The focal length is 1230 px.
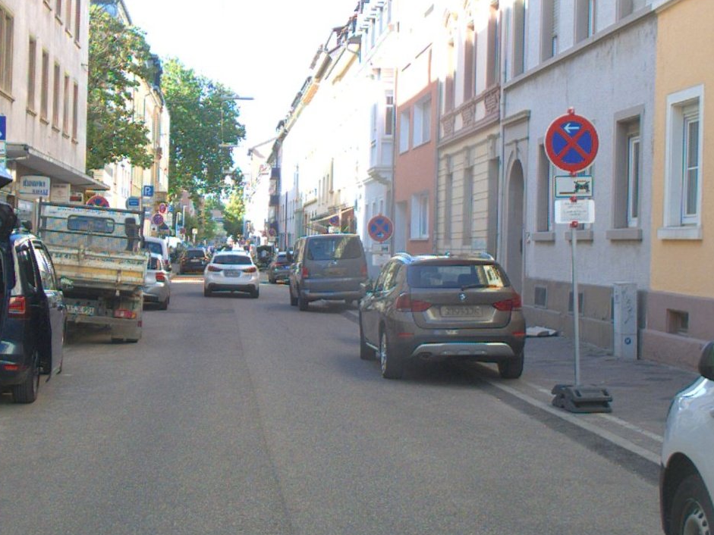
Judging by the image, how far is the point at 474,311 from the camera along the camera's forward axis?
15238mm

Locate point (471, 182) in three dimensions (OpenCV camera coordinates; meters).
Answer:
(2.90, -2.09, 31.73)

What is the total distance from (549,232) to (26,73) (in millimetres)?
17496

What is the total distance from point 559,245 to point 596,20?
13.2 feet

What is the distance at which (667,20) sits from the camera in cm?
1774

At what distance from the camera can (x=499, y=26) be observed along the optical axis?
93.1 ft

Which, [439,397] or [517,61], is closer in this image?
[439,397]

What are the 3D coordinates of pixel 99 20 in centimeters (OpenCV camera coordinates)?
(-1105, -1018, 5185)

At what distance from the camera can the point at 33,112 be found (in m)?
35.3

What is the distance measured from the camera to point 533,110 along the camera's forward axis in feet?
82.0

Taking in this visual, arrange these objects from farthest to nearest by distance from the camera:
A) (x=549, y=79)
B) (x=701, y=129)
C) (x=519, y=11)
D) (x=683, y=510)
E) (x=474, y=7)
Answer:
(x=474, y=7)
(x=519, y=11)
(x=549, y=79)
(x=701, y=129)
(x=683, y=510)

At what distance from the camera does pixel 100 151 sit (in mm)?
56497

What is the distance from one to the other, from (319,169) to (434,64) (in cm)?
4149

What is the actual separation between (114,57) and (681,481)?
5780 cm

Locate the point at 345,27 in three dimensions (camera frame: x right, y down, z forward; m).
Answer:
(-0.64, -12.18, 65.29)

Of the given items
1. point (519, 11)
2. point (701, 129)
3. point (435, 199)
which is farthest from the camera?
point (435, 199)

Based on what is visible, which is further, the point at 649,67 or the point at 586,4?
the point at 586,4

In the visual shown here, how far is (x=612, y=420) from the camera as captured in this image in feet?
38.8

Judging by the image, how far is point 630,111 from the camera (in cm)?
1926

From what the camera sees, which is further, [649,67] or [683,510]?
[649,67]

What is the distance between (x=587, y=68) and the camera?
21472 mm

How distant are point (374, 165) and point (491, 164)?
53.9 feet

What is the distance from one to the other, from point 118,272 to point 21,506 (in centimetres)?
1185
